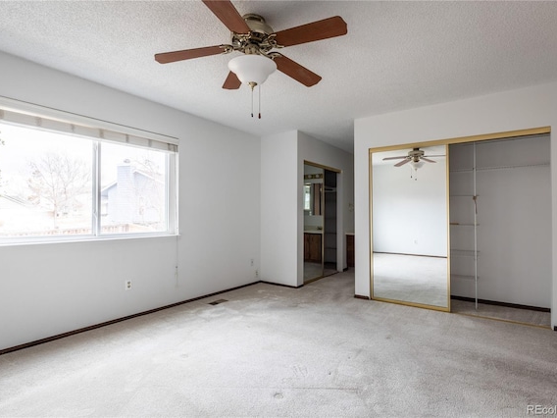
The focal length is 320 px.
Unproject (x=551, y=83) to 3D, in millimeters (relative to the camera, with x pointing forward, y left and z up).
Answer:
(3332, -2846, 1303)

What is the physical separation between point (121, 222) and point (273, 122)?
8.21 ft

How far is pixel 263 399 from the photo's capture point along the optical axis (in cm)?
204

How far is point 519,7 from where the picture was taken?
2.10 metres

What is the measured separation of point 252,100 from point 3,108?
2.36 m

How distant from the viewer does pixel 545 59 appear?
2819 mm

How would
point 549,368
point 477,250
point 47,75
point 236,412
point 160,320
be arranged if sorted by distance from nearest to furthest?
1. point 236,412
2. point 549,368
3. point 47,75
4. point 160,320
5. point 477,250

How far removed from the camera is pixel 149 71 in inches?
120

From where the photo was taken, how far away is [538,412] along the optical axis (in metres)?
1.93

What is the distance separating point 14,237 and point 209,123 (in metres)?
2.72

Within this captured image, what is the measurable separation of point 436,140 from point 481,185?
0.90 metres

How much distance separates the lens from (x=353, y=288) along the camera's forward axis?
5051 mm

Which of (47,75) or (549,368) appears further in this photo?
(47,75)

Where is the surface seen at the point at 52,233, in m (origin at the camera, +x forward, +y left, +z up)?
(3.10, 2.21, -0.23)

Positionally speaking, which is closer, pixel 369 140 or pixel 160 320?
pixel 160 320

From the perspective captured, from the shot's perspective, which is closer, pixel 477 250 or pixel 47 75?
pixel 47 75

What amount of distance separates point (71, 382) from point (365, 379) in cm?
210

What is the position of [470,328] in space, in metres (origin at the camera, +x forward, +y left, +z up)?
(3.36, -2.02, -1.25)

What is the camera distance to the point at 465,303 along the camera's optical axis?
426 centimetres

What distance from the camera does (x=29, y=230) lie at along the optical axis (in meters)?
2.95

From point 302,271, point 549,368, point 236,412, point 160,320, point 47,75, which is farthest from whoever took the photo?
point 302,271

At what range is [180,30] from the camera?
7.78 ft

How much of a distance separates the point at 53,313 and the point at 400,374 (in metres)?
3.10
